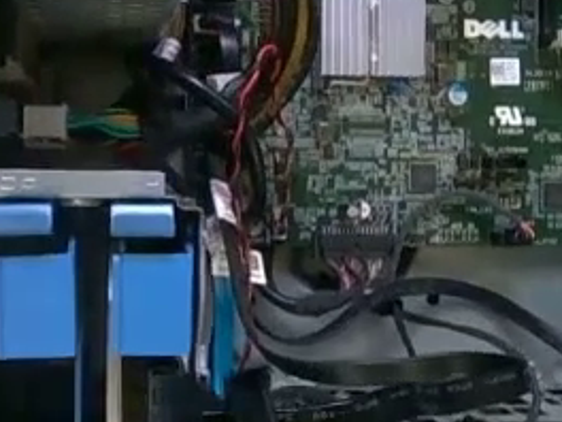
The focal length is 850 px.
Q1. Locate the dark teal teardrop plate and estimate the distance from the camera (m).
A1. The camera can't see the dark teal teardrop plate from here.

